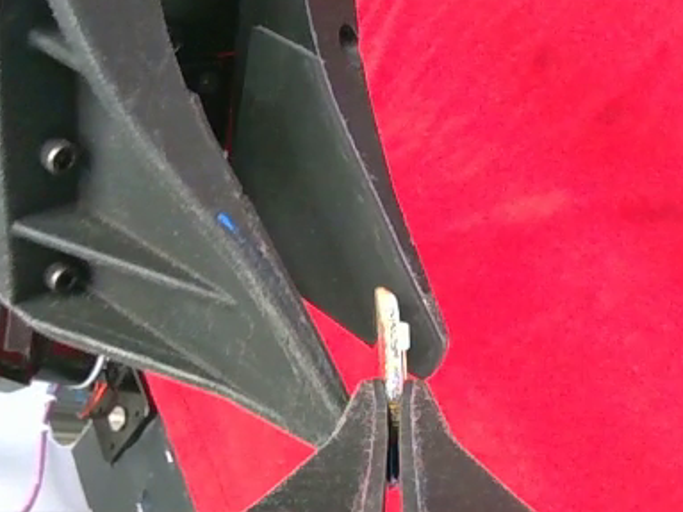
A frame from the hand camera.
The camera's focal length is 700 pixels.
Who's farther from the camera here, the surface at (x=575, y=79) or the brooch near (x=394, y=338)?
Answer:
The surface at (x=575, y=79).
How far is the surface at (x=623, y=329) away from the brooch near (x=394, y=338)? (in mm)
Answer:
~214 mm
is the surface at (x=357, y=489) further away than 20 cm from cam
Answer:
no
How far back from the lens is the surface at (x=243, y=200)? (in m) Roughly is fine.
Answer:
0.14 m.
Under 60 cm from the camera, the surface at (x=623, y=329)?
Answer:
yes
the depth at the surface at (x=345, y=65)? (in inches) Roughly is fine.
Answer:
It's about 7 in away.
